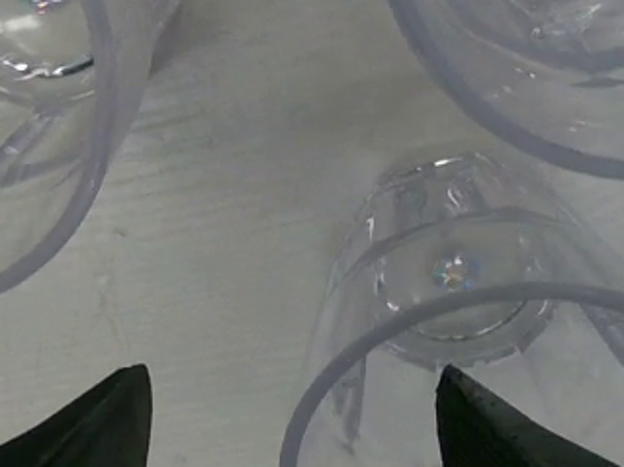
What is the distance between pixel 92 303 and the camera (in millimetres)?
224

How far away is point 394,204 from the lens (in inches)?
8.17

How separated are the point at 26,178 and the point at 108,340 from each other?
2.14 inches

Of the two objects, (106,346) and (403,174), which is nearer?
(403,174)

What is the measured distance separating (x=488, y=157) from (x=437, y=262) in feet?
0.107

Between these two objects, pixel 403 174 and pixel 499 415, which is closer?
pixel 499 415

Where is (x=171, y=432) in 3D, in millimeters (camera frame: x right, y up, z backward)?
(-45, -64, -243)

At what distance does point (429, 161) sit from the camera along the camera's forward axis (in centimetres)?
20.2

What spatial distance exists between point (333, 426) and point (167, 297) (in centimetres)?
6.6

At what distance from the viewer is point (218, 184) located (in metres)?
0.207

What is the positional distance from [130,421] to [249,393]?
11.0 cm

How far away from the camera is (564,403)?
0.233 metres

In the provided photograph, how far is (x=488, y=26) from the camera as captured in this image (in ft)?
0.615

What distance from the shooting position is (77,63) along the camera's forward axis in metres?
0.195

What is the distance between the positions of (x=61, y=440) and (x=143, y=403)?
0.127 feet

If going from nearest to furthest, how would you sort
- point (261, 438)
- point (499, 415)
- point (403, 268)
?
point (499, 415), point (403, 268), point (261, 438)

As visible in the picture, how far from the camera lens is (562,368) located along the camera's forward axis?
228 mm

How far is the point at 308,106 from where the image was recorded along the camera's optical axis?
0.197 m

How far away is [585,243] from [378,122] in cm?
6.6

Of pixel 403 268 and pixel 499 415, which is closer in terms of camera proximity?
pixel 499 415

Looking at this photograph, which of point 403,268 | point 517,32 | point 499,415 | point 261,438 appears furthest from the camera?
point 261,438

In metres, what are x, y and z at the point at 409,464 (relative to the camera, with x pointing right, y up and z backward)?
(0.031, -0.074, -0.244)

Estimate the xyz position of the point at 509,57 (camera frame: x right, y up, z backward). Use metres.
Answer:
(0.048, 0.043, -0.190)
